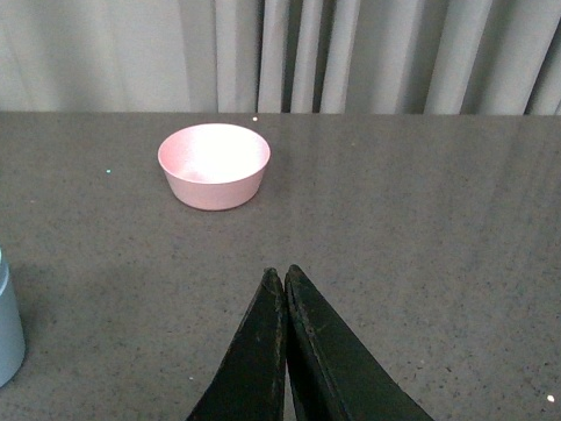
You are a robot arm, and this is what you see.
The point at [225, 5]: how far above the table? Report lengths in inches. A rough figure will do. around 6 inches
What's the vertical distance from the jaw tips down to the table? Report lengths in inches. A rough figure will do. around 9 inches
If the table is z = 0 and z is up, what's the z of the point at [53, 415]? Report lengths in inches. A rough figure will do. around 0 inches
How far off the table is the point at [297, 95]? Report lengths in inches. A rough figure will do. around 1 inch
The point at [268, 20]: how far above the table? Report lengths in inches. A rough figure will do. around 5 inches
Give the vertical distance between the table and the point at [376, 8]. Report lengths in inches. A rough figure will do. around 6 inches
